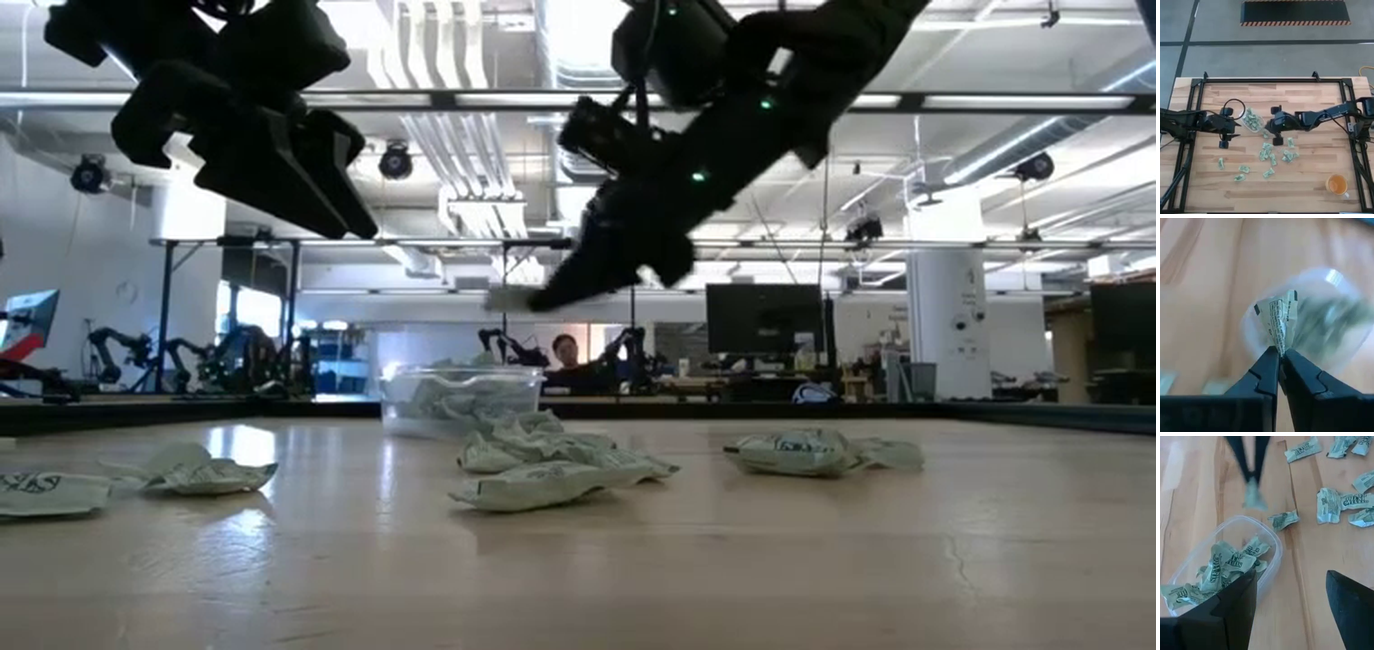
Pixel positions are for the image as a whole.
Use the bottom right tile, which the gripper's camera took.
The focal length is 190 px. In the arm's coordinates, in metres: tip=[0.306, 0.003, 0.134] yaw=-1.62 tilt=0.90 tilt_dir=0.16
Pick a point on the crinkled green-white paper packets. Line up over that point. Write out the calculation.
Crinkled green-white paper packets: pixel (1341, 500)
Going straight down, the gripper lands at: (1312, 616)
Gap right in the picture ≈ 0.055 m
Gap up in the picture ≈ 0.146 m
Picture right, in the arm's axes = (cos(yaw), sin(yaw)) = (cos(-1.62), sin(-1.62)) = (-0.049, -0.999)
Picture up, in the arm's axes = (-sin(yaw), cos(yaw)) = (0.999, -0.049)
Move = gap right × picture right + gap up × picture up = 0.055 × (-0.049, -0.999) + 0.146 × (0.999, -0.049) = (0.143, -0.062) m
Goal = tip + move = (0.306, 0.003) + (0.143, -0.062) = (0.449, -0.059) m
Length of the move = √(0.143² + (-0.062)²) = 0.156 m
Already lined up (within 0.02 m)? 0.156 ≥ 0.02, so no
